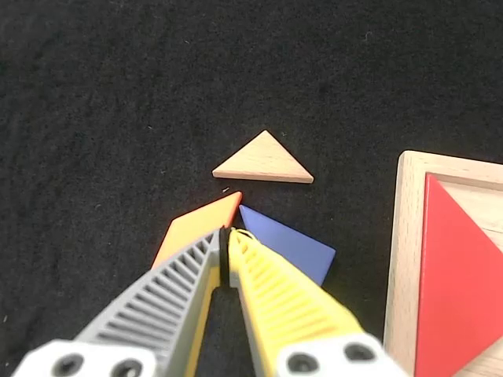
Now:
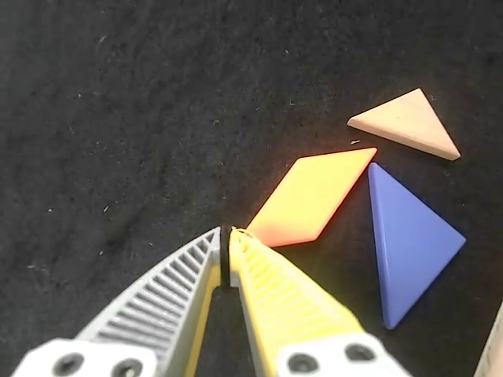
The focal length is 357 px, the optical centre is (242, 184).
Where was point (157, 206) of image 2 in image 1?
[54, 302]
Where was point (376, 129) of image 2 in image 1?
[238, 174]
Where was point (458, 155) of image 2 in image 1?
[312, 178]
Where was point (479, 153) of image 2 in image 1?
[333, 170]
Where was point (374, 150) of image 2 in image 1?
[239, 193]
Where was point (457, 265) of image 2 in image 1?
[339, 275]
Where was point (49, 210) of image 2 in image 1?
out of view
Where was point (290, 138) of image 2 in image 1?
[168, 202]
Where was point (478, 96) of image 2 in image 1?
[320, 122]
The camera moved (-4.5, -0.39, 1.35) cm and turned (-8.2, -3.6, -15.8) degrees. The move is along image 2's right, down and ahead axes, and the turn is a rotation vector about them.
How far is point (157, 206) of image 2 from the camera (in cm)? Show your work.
In image 1: (54, 302)
Lens distortion: small
Without the rotation = (54, 302) rotated by (8.2, 3.6, 15.8) degrees = (69, 197)
Parallax in x = 69 − 157 = -88 px
Pixels from centre = 69 − 242 = -173 px
Depth = (focal length × move right − pixels from centre × move ahead) / parallax = (357 × (-4.5) − (-173) × 1.35) / (-88) = (-1606.5 − (-233.55)) / (-88) = -1372.95 / (-88) = 15.6 cm
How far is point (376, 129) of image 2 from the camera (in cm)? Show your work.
In image 1: (238, 174)
Lens distortion: small
Without the rotation = (238, 174) rotated by (8.2, 3.6, 15.8) degrees = (270, 125)
Parallax in x = 270 − 376 = -106 px
Pixels from centre = 270 − 242 = 28 px
Depth = (focal length × move right − pixels from centre × move ahead) / parallax = (357 × (-4.5) − 28 × 1.35) / (-106) = (-1606.5 − 37.8) / (-106) = -1644.3 / (-106) = 15.5 cm
